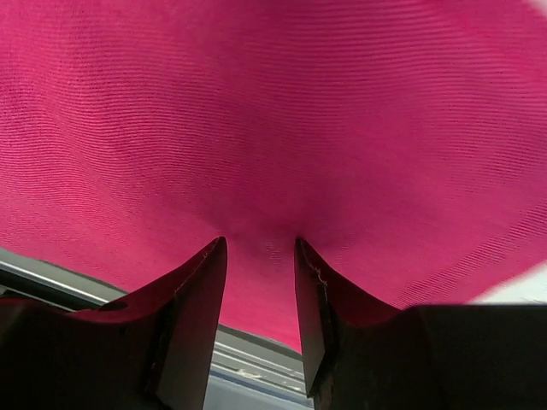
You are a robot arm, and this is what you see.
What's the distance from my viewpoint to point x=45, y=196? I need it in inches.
6.0 inches
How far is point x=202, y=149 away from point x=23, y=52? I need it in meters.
0.062 meters
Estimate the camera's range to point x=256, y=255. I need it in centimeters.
16.1 centimeters
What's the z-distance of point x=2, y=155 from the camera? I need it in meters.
0.137 meters
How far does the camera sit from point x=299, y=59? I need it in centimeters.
9.4 centimeters
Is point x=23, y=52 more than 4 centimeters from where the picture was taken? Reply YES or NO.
YES
